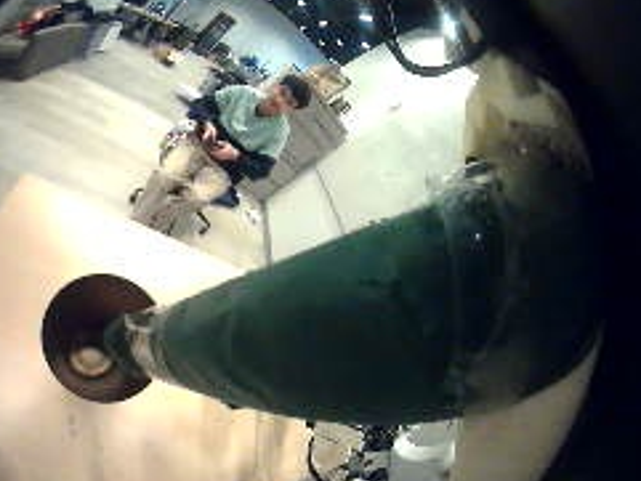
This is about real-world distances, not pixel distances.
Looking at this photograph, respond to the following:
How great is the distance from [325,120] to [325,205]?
0.889 meters

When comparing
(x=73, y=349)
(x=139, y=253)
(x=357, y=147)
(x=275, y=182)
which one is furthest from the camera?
(x=275, y=182)

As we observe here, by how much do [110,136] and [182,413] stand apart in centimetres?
198.0

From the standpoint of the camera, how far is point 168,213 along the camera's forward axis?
0.894 m

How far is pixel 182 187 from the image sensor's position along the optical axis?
81.0cm

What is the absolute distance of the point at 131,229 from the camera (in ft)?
1.073

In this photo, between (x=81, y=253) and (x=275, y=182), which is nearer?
(x=81, y=253)

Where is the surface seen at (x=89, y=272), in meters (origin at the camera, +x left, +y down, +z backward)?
(0.425, 0.047, -0.200)

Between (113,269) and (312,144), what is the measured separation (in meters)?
2.216

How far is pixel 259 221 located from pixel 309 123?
4.020ft

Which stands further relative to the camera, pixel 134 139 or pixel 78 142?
pixel 134 139

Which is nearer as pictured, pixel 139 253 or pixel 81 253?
pixel 81 253

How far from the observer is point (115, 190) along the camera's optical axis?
849mm

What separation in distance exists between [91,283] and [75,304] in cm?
3.1

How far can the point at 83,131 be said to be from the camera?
0.684 m

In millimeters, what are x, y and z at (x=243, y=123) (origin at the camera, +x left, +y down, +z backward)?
(379, -681, -1000)

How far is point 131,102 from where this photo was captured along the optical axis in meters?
1.255

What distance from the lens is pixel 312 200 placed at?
2078 millimetres

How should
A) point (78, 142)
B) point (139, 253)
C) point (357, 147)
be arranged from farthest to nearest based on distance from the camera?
point (357, 147)
point (78, 142)
point (139, 253)

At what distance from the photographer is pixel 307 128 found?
6.524 ft

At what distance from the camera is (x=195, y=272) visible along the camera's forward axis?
45.5 cm

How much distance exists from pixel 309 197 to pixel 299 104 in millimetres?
1175

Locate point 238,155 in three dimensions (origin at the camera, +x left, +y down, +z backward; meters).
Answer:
(0.396, -0.461, -0.951)
